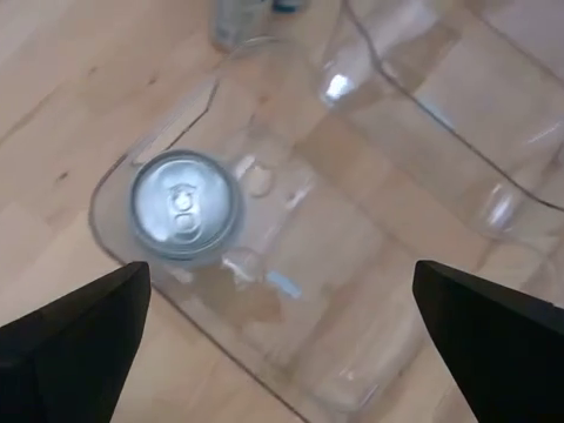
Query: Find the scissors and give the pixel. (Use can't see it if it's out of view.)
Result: can't see it
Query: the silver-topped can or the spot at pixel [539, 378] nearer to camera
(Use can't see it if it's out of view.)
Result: the spot at pixel [539, 378]
